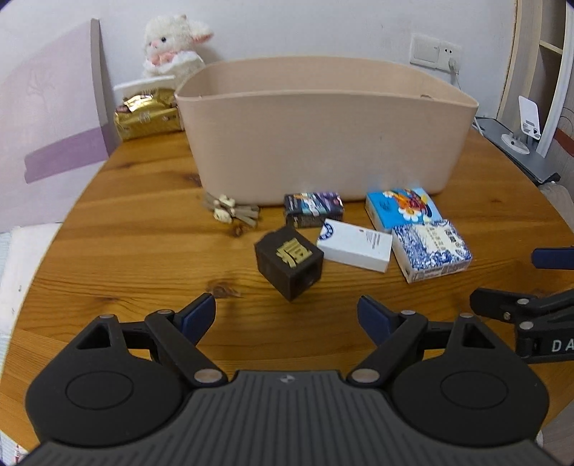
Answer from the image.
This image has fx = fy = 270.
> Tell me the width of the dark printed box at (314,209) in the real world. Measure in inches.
1.2 inches
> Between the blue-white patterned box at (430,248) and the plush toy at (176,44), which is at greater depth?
the plush toy
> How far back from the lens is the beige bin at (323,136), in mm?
198 millimeters
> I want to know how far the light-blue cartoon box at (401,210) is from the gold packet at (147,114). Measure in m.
0.428 meters
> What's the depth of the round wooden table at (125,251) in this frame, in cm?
23.0 centimeters
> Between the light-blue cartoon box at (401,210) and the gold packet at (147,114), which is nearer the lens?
the light-blue cartoon box
